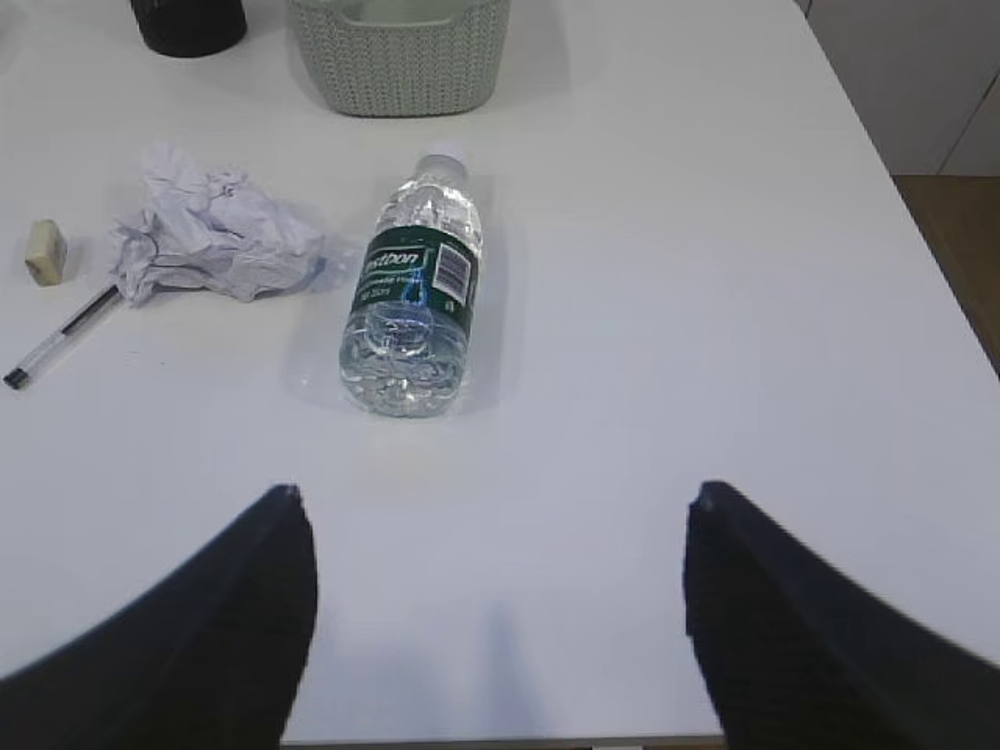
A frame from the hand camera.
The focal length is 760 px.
Reading across the image the way English is read, which one comes later, the bottle at x=403, y=347 or the eraser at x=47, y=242? -> the bottle
To keep a tool well away from the eraser, on which side of the bottle at x=403, y=347 should it wait, right or left in the image? -> right
Claim one: the bottle at x=403, y=347 is bigger than the eraser. Claim two: the eraser is bigger than the bottle at x=403, y=347. Which claim is false, claim two or claim one? -> claim two
